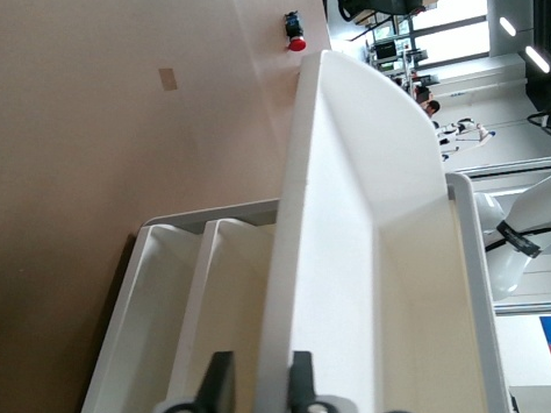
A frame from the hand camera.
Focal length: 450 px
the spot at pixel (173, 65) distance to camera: 20.1in.
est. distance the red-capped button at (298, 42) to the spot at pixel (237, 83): 12.6in.
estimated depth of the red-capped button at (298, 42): 36.8in.
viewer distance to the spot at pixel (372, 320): 11.6in.
